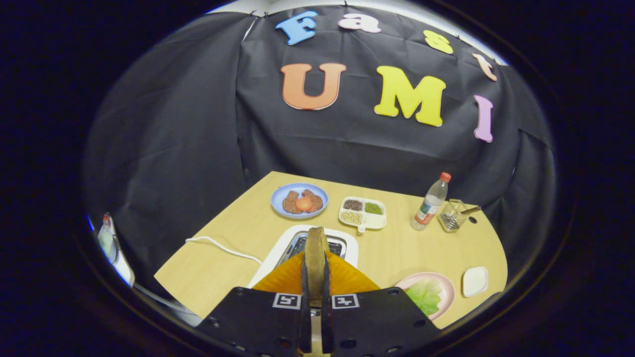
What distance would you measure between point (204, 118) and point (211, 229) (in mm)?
556

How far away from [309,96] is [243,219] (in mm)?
675

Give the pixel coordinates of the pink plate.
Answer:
(442, 282)

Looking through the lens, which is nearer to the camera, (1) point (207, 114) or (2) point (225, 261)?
(2) point (225, 261)

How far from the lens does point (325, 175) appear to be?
0.836 metres

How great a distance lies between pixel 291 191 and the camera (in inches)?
24.05

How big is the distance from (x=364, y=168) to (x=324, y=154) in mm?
217

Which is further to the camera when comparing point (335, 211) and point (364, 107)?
point (364, 107)

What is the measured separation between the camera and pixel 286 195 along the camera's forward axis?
0.592m

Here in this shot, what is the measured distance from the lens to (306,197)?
562 millimetres

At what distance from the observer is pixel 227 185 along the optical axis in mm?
773

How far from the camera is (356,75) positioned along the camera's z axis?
22.79 inches

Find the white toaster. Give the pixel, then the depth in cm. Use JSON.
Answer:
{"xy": [351, 250], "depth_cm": 21.2}

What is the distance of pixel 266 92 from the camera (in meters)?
0.651

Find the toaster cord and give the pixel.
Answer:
[222,247]

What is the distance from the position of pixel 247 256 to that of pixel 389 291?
36.8 cm

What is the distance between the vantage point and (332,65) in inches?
22.43

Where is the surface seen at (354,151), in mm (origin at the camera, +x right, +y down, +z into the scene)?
(157, -167, 754)

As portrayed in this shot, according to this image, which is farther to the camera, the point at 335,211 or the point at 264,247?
the point at 335,211

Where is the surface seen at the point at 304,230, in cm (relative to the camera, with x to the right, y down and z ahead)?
(-2.8, 9.1, 24.6)

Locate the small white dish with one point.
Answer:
(475, 280)
